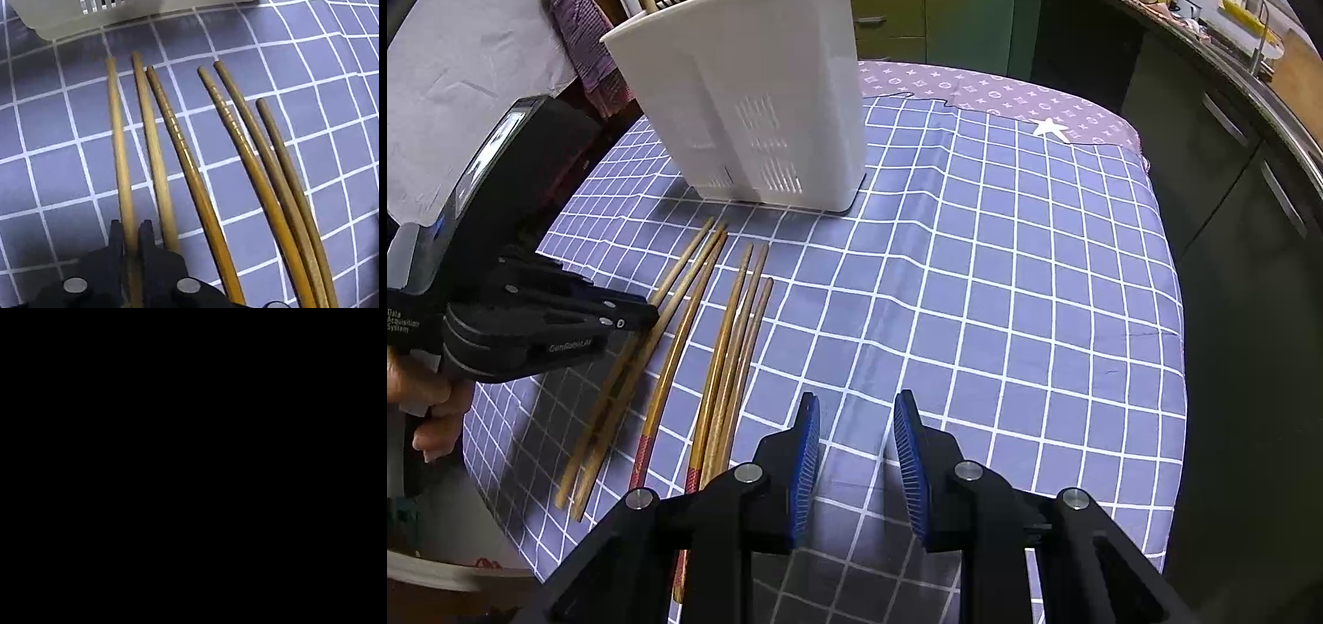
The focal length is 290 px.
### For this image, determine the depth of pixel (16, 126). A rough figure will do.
5 in

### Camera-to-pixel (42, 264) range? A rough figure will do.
5 in

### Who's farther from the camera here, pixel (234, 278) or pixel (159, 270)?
Pixel (234, 278)

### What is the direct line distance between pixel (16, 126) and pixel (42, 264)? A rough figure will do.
3 in

